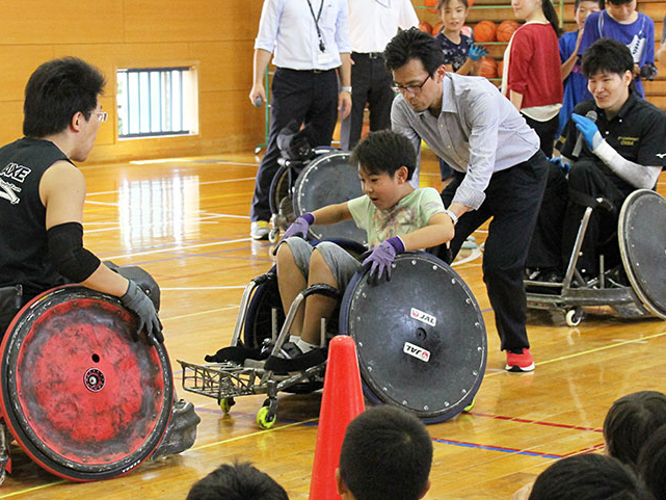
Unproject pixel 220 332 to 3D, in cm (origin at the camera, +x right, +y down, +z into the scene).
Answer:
(-51, 37, 609)

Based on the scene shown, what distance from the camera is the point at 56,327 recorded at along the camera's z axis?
4003 millimetres

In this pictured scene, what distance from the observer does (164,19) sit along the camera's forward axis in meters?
15.2

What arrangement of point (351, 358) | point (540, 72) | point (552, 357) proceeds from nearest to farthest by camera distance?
1. point (351, 358)
2. point (552, 357)
3. point (540, 72)

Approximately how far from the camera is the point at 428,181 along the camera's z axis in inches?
487

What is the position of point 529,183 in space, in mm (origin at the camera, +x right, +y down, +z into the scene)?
(796, -269, 5447)

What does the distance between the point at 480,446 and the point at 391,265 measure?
0.69 meters

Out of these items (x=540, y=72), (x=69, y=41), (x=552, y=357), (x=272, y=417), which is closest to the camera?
(x=272, y=417)

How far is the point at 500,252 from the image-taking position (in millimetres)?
5382

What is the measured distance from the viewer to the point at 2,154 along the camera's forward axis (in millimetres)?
4176

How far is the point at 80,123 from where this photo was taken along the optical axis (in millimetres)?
4189

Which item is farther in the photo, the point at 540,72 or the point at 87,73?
the point at 540,72

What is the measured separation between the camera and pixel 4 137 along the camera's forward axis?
13790mm

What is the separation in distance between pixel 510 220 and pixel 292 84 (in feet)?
12.4

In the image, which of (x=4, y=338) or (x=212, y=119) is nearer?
(x=4, y=338)

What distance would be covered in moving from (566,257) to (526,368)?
1190 mm

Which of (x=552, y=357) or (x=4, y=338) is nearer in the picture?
(x=4, y=338)

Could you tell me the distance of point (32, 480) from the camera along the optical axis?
13.4 ft

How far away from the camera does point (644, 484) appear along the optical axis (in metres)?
2.24

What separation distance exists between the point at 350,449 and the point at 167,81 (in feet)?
43.8

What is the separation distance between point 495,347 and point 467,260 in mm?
2301

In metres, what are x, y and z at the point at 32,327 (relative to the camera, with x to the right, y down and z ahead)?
(-0.89, 0.23, 3.95)

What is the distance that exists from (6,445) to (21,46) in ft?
34.6
